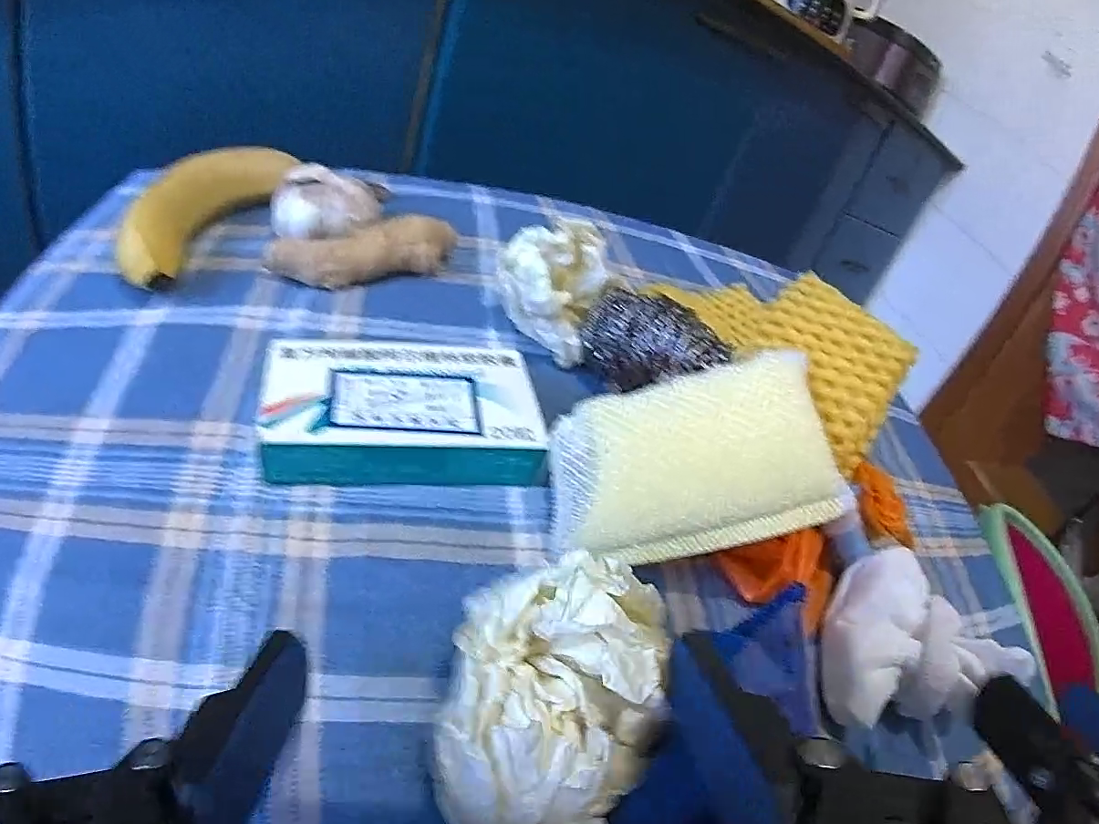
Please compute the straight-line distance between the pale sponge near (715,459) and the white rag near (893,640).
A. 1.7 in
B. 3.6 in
B. 3.6 in

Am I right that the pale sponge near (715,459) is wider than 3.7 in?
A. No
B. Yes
A. No

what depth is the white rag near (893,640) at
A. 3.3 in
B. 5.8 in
B. 5.8 in

